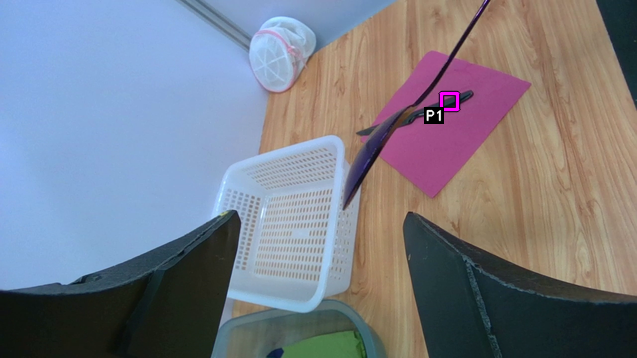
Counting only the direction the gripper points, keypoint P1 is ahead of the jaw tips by 339 mm.
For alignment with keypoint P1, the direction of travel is right.
